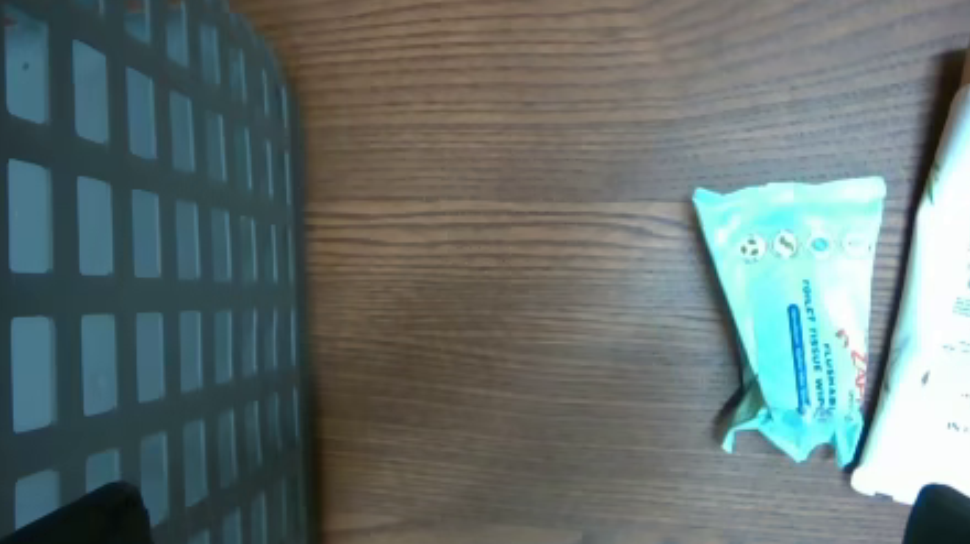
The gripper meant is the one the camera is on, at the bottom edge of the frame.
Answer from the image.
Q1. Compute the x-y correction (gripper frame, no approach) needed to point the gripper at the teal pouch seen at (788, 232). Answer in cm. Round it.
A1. 12 cm right / 5 cm down

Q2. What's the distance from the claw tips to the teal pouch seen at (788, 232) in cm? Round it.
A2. 26 cm

